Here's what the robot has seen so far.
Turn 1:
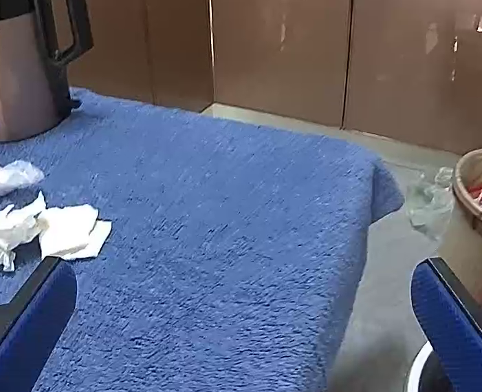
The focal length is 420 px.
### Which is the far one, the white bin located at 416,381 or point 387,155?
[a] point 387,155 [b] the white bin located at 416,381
a

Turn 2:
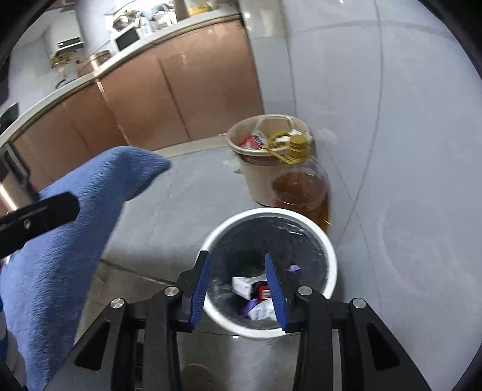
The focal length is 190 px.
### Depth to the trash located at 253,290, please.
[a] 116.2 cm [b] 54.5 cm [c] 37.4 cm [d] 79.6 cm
c

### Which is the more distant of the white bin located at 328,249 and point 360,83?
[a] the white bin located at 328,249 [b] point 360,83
a

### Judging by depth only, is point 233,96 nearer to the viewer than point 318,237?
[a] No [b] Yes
a

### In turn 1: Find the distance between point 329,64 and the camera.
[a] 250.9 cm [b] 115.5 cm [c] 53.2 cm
b

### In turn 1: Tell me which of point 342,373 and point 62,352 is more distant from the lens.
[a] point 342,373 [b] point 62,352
a

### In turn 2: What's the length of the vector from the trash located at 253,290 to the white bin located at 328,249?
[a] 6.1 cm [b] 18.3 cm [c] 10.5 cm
b

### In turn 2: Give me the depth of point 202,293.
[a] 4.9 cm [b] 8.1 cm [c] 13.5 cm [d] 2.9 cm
b

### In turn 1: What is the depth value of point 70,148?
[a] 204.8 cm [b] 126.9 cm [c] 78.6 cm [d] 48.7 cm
d

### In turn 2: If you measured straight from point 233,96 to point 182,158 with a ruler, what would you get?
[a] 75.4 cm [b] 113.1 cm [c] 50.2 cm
c

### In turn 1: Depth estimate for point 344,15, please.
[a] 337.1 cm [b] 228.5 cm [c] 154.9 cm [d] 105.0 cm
d

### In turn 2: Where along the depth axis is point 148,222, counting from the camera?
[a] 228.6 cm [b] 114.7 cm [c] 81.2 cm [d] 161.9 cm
c

